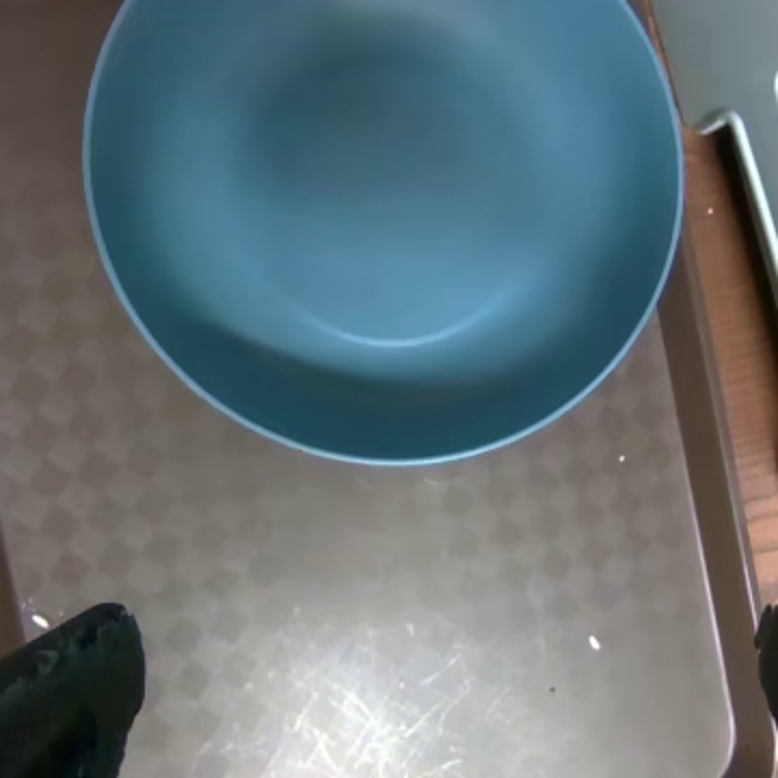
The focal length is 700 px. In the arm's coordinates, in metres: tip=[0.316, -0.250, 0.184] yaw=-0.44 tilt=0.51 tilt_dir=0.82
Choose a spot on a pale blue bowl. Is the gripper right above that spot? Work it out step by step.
Pale blue bowl: pixel (385, 165)
Going straight down, the gripper lands at: (364, 484)
Offset right in the image ~ 0.007 m
Offset up in the image ~ 0.128 m
Image right, in the arm's axes = (cos(yaw), sin(yaw)) = (cos(-0.44), sin(-0.44)) = (0.905, -0.426)
Image up, in the arm's axes = (-sin(yaw), cos(yaw)) = (0.426, 0.905)
Move = offset right * image right + offset up * image up = 0.007 * (0.905, -0.426) + 0.128 * (0.426, 0.905) = (0.061, 0.113) m
Goal = tip + move = (0.316, -0.250) + (0.061, 0.113) = (0.377, -0.137) m
Distance to move = sqrt(0.061**2 + 0.113**2) = 0.128 m
Lined up (within 0.02 m)? 0.128 >= 0.02, so no
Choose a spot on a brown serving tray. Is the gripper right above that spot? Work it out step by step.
Brown serving tray: pixel (472, 616)
Going straight down, the gripper lands at: (364, 484)
Offset right in the image ~ 0.045 m
Offset up in the image ~ -0.055 m
Image right, in the arm's axes = (cos(yaw), sin(yaw)) = (cos(-0.44), sin(-0.44)) = (0.905, -0.426)
Image up, in the arm's axes = (-sin(yaw), cos(yaw)) = (0.426, 0.905)
Move = offset right * image right + offset up * image up = 0.045 * (0.905, -0.426) + (-0.055) * (0.426, 0.905) = (0.017, -0.069) m
Goal = tip + move = (0.316, -0.250) + (0.017, -0.069) = (0.333, -0.319) m
Distance to move = sqrt(0.017**2 + (-0.069)**2) = 0.071 m
Lined up (within 0.02 m)? 0.071 >= 0.02, so no
